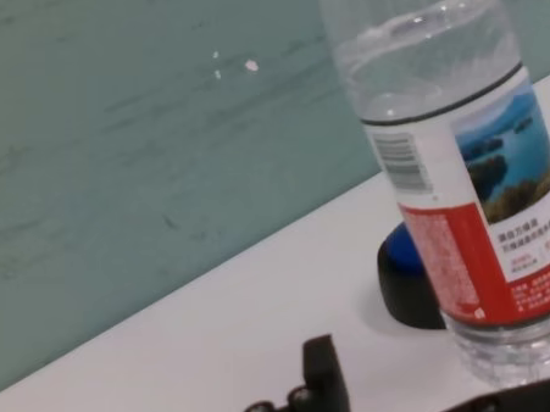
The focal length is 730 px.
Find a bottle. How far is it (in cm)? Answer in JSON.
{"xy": [427, 56], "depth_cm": 24.8}
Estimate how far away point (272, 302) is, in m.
0.461
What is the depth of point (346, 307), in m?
0.419
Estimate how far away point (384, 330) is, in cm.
38.0
